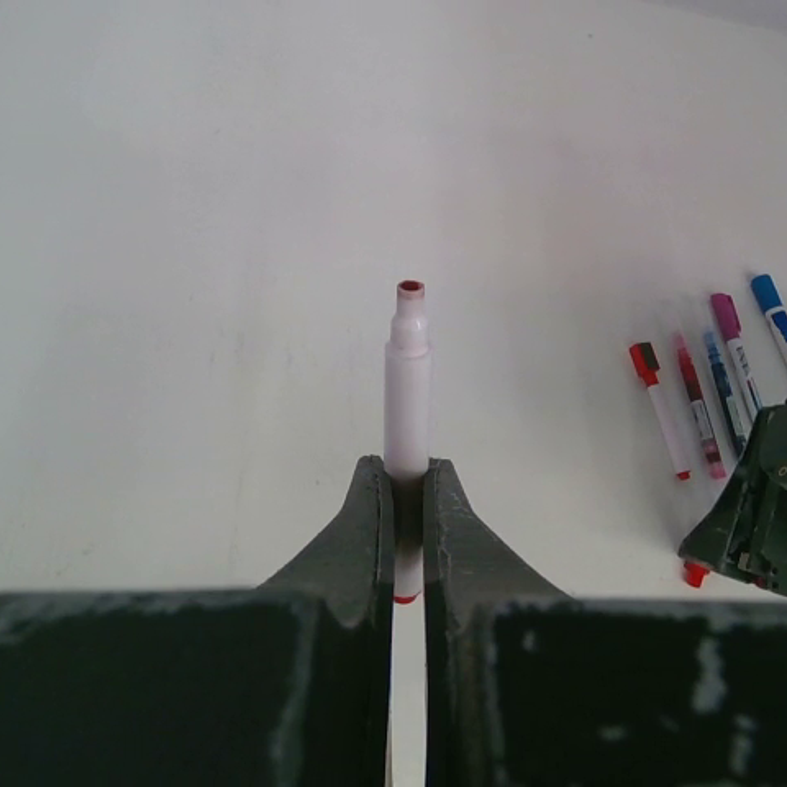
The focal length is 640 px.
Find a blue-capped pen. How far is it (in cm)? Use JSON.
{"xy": [718, 373], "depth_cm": 48.3}
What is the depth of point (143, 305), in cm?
41.3
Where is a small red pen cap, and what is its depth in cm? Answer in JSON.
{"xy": [646, 364], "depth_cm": 46.8}
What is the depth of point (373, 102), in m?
0.52
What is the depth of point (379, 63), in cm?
53.8
